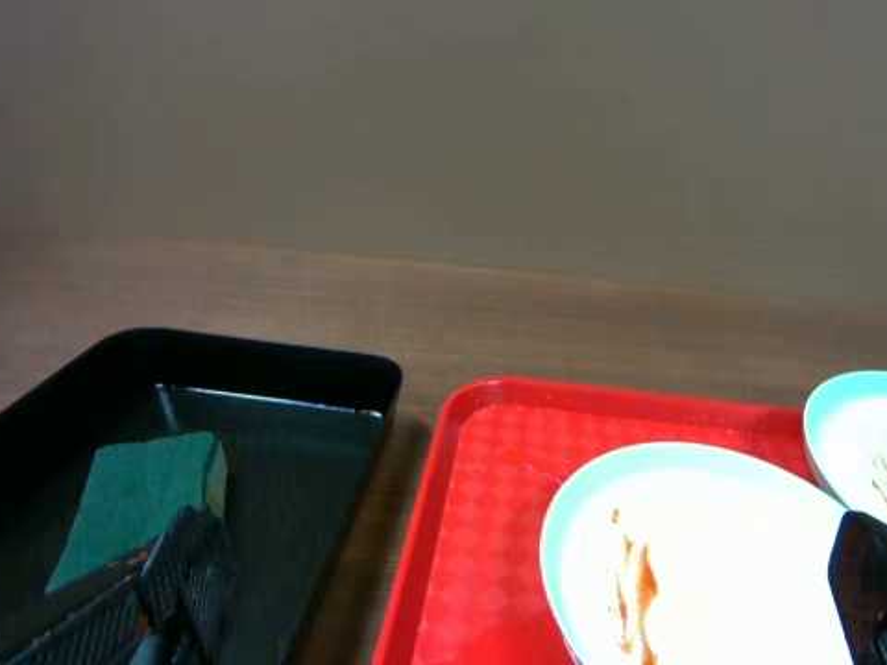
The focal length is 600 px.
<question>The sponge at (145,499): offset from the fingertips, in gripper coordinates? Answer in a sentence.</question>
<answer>The fingertips will meet the sponge at (145,499) after a gripper-frame move of 18 cm left, 11 cm down and 14 cm forward.</answer>
